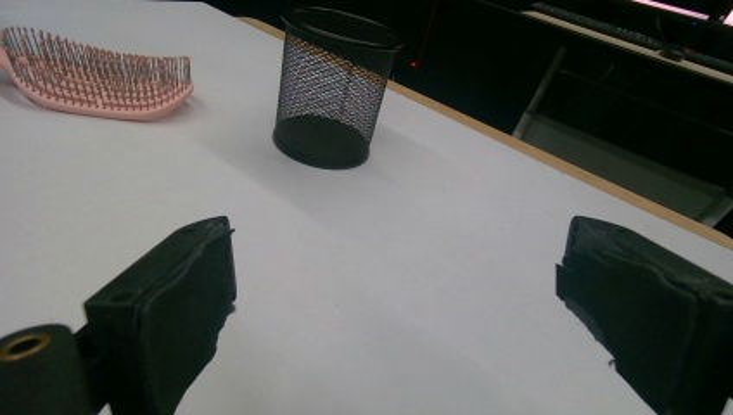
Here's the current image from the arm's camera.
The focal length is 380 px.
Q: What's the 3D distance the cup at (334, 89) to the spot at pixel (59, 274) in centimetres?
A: 18.5 cm
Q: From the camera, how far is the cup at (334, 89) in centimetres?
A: 25.8 cm
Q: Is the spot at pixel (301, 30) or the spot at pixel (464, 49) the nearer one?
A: the spot at pixel (301, 30)
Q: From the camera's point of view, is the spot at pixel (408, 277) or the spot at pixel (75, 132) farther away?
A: the spot at pixel (75, 132)
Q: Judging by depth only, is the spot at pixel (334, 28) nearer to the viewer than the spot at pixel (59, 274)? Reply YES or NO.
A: NO
